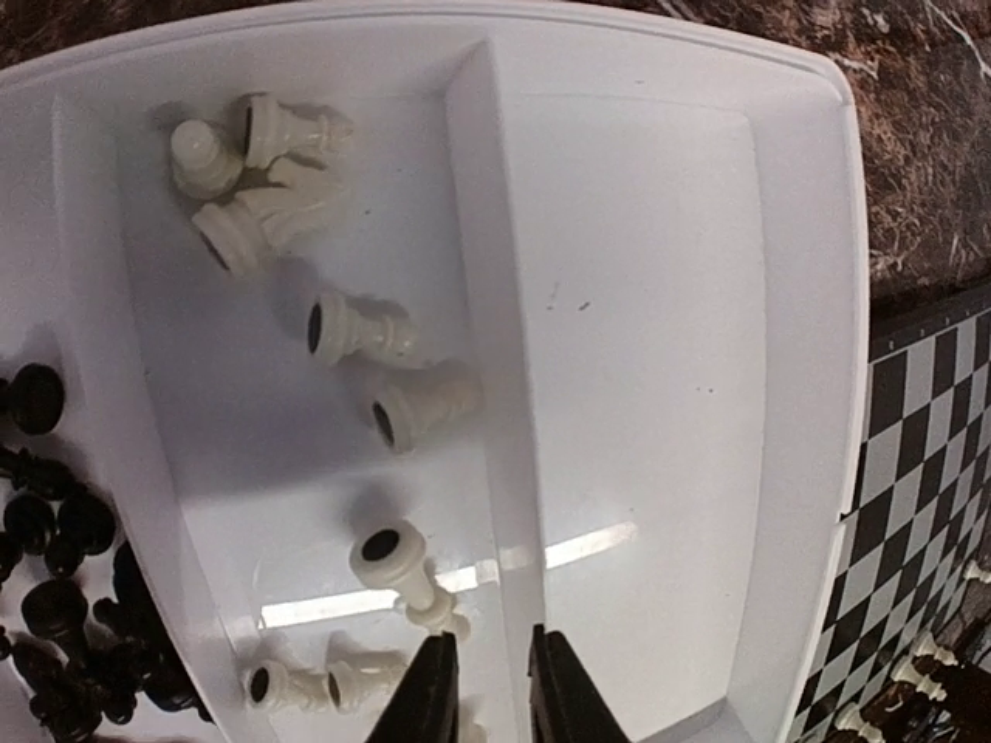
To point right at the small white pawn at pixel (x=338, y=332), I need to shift 3 cm to the left and 5 cm up.
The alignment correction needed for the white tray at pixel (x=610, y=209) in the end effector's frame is 3 cm to the right and 7 cm up.
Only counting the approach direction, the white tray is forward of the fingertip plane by 8 cm.
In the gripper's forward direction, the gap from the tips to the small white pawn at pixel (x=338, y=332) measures 4 cm.
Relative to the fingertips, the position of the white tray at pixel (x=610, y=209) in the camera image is higher.
